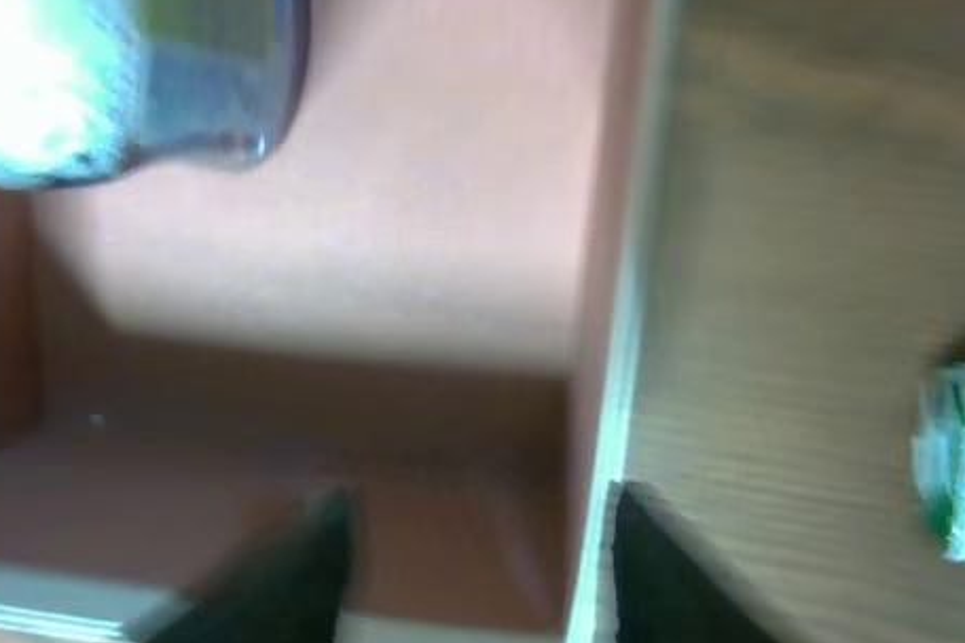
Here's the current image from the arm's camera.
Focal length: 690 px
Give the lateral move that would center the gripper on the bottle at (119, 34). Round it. left by 0.06 m
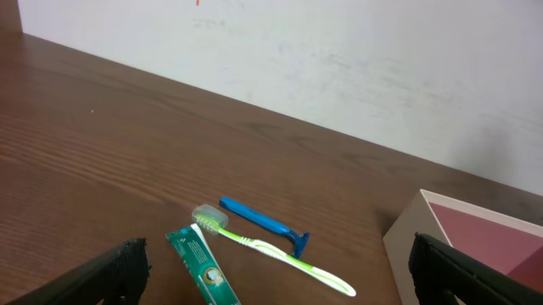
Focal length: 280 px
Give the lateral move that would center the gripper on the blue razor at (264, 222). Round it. left by 0.01 m
